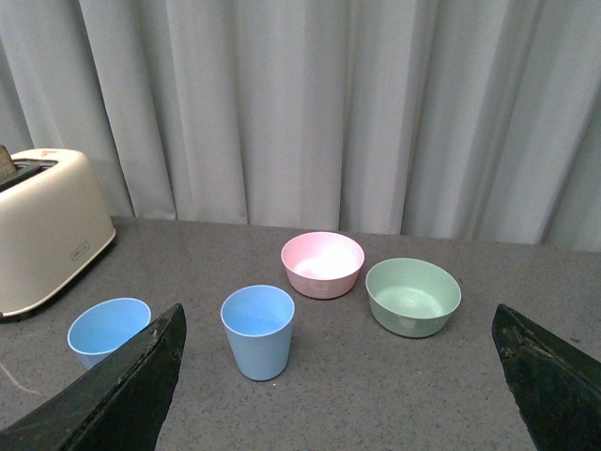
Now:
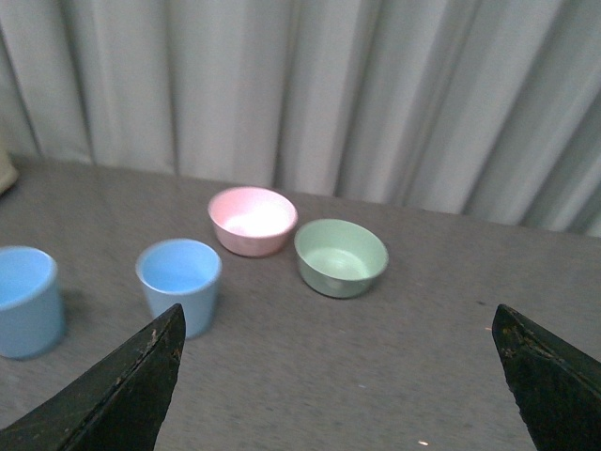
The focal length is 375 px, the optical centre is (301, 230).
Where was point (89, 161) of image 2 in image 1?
[173, 217]
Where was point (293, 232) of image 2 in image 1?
[362, 273]
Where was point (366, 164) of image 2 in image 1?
[431, 201]
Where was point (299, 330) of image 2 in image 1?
[374, 371]
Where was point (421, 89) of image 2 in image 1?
[481, 122]
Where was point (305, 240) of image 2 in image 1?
[375, 279]
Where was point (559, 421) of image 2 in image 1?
on the gripper
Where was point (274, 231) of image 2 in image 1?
[343, 273]
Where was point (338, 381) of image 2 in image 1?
[419, 425]
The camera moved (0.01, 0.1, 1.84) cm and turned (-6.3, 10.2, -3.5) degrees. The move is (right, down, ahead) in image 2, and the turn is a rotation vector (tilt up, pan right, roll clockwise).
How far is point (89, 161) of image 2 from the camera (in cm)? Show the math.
Same point in image 1: (173, 217)
Lens distortion: small
Corrected for the turn = (173, 217) rotated by (6.3, -10.2, 3.5) degrees = (93, 162)
Disparity in x = 93 - 89 = 4 px, too small to triangulate
Estimated depth: about 64.5 cm
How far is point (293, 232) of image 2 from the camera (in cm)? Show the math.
Same point in image 1: (362, 273)
Lens distortion: small
Corrected for the turn = (362, 273) rotated by (6.3, -10.2, 3.5) degrees = (293, 233)
Disparity in y = 233 - 232 = 1 px, too small to triangulate
Estimated depth: about 57.2 cm
